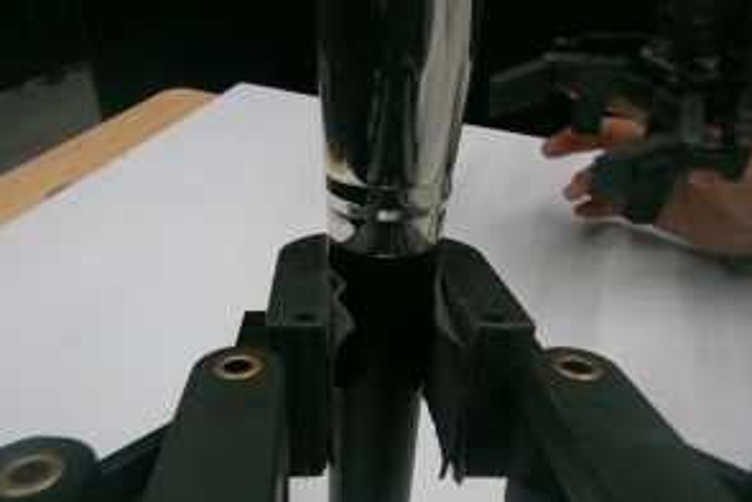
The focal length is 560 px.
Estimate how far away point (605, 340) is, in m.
0.327
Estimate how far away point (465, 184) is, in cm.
46.6
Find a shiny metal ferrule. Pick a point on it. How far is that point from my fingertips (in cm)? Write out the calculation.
Where the fingertips would meet: pixel (385, 315), depth ≈ 11.2 cm
Shiny metal ferrule: pixel (393, 44), depth ≈ 7.3 cm
Forward = object depth - fingertip depth = 7.3 - 11.2 = -3.9 cm
Right of the fingertips ≈ -0.2 cm
Down from the fingertips ≈ -3.6 cm
Total distance = √(forward² + right² + down²) = √((-3.9)² + (-0.2)² + (-3.6)²) = 5.3 cm
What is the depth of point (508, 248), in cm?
39.6
